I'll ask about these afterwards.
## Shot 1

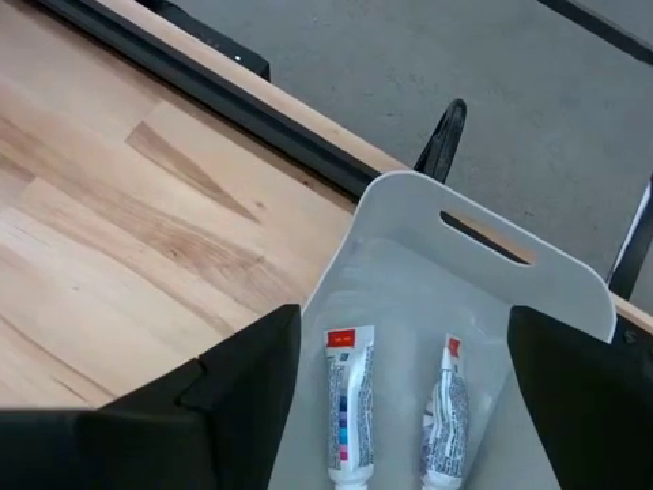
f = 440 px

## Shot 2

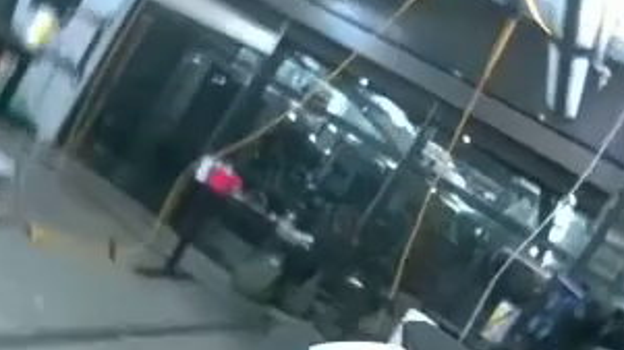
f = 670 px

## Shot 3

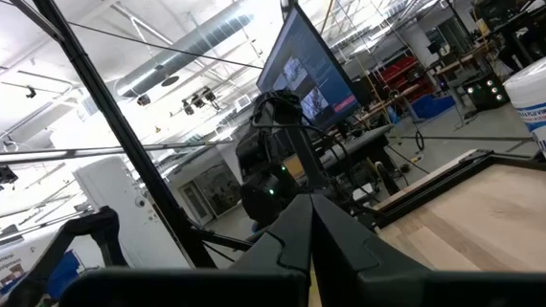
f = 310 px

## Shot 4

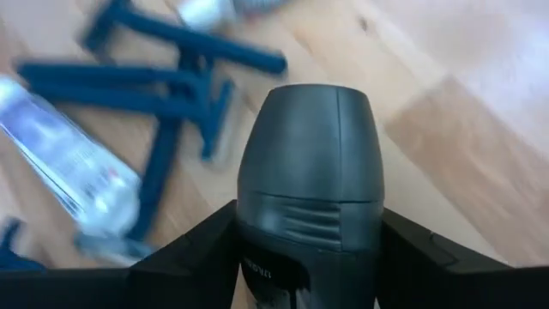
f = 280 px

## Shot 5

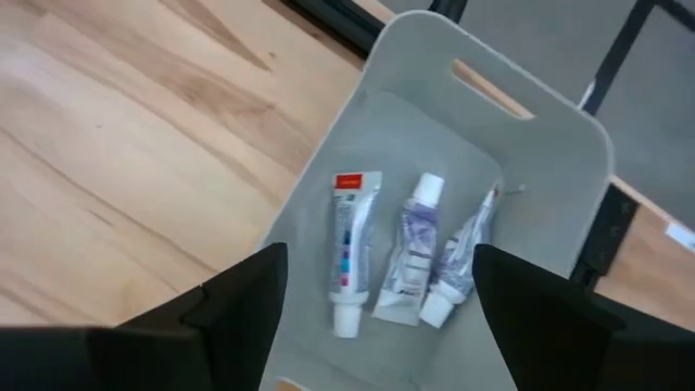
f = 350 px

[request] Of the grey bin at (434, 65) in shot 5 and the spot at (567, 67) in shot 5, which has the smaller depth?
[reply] The grey bin at (434, 65) in shot 5
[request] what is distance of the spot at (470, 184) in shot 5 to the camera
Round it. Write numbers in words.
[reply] Twenty-five centimetres
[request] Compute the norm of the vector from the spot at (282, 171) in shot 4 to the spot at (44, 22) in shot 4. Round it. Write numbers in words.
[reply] Nineteen centimetres
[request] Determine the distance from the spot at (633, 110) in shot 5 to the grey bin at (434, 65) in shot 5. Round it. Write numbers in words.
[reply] One hundred forty-two centimetres
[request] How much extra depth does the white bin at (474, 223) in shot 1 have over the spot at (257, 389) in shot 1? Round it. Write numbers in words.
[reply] Fifteen centimetres
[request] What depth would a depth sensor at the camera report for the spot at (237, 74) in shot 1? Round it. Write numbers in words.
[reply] Thirty-two centimetres
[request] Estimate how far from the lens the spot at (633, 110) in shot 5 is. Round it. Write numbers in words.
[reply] One hundred twenty-two centimetres
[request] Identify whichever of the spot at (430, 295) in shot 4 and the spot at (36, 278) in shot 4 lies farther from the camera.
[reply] The spot at (430, 295) in shot 4
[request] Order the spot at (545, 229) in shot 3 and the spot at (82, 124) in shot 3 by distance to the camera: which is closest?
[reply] The spot at (545, 229) in shot 3
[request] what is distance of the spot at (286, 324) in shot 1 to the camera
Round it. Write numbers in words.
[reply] Nine centimetres
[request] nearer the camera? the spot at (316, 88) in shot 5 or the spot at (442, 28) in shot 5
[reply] The spot at (442, 28) in shot 5
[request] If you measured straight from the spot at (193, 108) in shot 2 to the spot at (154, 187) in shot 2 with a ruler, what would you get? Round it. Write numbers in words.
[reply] Sixty-six centimetres
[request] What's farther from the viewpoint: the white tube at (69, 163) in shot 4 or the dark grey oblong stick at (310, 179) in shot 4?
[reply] The white tube
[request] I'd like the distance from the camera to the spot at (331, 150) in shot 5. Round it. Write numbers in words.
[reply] Twenty-four centimetres
